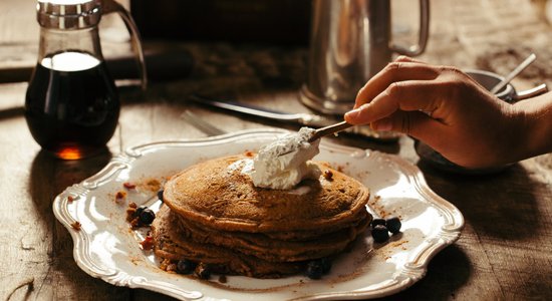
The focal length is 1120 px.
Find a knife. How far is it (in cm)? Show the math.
Location: (292, 116)
Edges: (188, 98), (398, 136)
Apparent size = √((398 - 188)² + (136 - 98)²) = 213 px
Physical size ≈ 17.8 cm
Depth = focal length × physical size / apparent size = 1120 × 17.8 / 213 = 93.6 cm
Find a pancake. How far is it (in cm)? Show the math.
Location: (256, 219)
Edges: (154, 221), (370, 219)
Apparent size = √((370 - 154)² + (221 - 219)²) = 216 px
Physical size ≈ 13.7 cm
Depth = focal length × physical size / apparent size = 1120 × 13.7 / 216 = 71.0 cm
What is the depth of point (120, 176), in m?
0.80
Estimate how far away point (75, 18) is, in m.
0.81
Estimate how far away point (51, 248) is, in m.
0.74
